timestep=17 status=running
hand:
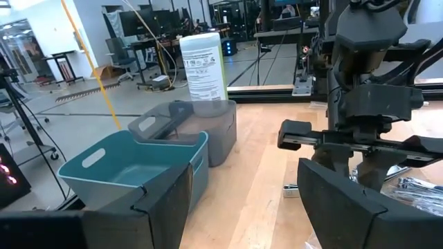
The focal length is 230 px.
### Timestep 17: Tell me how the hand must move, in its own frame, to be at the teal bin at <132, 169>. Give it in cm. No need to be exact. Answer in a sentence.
The TCP reaches the teal bin at <132, 169> after a tool-frame translation of 19cm left, 17cm down and 28cm forward.

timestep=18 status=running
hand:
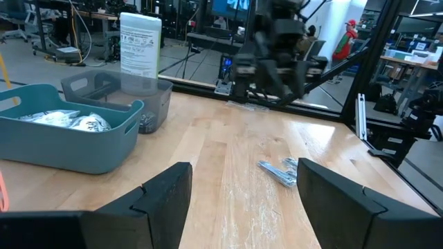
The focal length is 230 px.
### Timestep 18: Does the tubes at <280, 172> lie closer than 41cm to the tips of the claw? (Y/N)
Y

